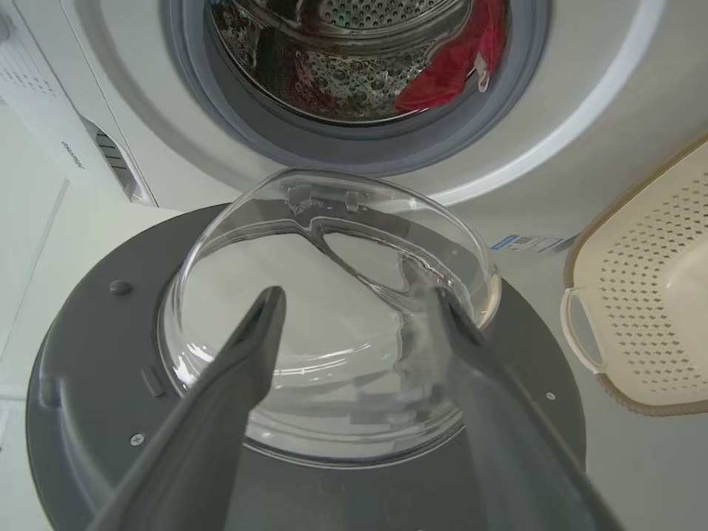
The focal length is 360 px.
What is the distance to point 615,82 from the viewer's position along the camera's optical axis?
317 mm

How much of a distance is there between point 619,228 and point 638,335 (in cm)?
12.8

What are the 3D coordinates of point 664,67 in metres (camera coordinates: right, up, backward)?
(0.248, 0.158, -0.296)

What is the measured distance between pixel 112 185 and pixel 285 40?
0.39m

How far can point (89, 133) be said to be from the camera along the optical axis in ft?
1.20

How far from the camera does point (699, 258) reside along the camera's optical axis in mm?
419

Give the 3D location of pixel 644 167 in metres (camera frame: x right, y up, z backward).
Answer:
(0.319, 0.108, -0.406)

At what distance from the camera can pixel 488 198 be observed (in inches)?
18.20

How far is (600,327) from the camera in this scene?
421 mm

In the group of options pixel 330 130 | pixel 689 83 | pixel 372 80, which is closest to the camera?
pixel 689 83

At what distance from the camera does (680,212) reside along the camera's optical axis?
1.256ft

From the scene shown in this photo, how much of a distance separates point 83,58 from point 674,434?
0.73m

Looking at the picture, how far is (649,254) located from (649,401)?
0.17m

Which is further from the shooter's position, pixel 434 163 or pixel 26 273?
pixel 26 273

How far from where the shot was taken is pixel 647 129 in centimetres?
35.6

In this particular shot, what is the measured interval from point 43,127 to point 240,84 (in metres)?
0.21

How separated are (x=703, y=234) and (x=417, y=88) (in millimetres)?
368

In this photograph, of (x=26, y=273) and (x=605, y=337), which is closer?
(x=605, y=337)

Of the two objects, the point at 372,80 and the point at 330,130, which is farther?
the point at 372,80

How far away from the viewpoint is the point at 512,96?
34.9cm

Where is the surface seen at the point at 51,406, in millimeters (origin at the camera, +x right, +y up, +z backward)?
(-202, -94, -224)

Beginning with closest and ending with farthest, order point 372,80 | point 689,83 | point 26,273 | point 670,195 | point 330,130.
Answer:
point 689,83, point 670,195, point 330,130, point 372,80, point 26,273

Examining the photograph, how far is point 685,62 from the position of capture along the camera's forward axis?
0.29 meters
